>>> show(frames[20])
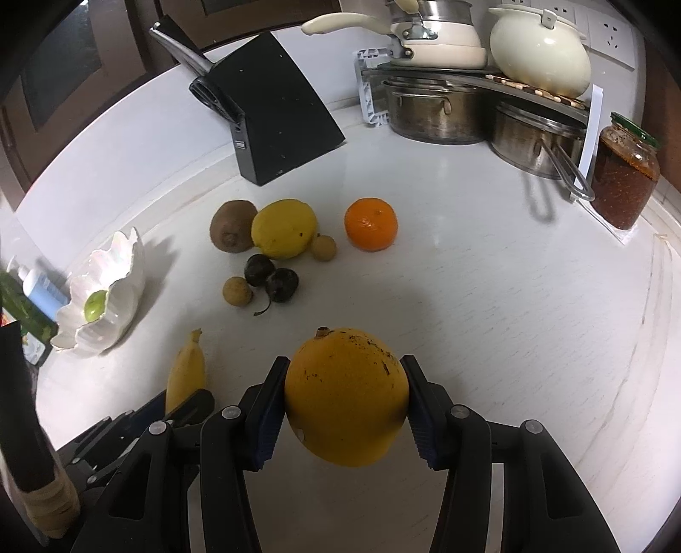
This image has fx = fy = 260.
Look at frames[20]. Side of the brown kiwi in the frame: left.
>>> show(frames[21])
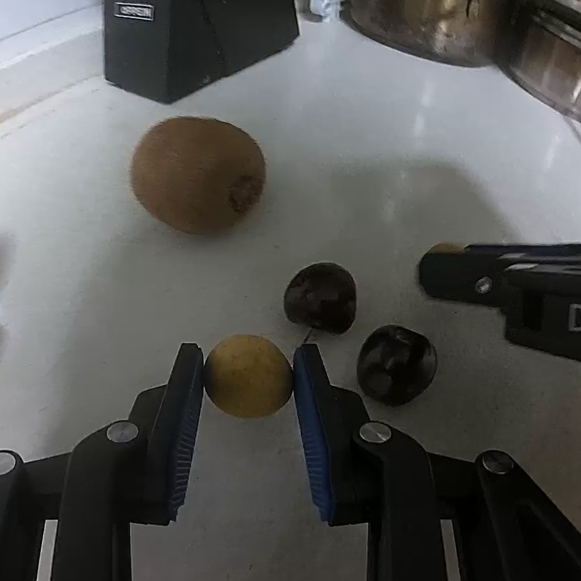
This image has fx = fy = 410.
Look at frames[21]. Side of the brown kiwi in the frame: left.
